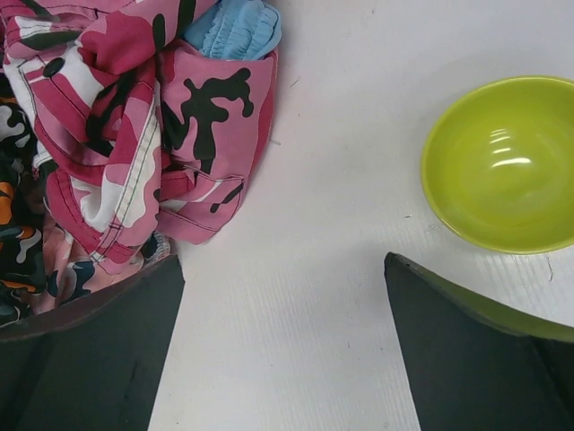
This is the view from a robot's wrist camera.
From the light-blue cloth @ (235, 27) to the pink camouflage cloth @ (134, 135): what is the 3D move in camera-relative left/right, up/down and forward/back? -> 7.7 cm to the left; 9.7 cm down; 1.9 cm back
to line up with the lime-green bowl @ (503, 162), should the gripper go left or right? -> right
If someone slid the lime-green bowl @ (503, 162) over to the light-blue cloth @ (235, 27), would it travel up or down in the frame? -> up
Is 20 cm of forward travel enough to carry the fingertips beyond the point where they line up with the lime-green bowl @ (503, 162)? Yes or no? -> yes
